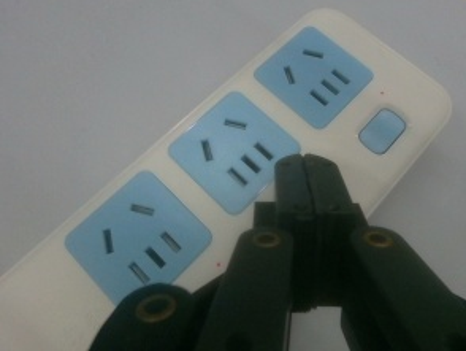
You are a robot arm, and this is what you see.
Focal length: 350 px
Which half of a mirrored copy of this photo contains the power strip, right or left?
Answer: left
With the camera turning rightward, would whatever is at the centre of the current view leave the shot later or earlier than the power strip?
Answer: earlier
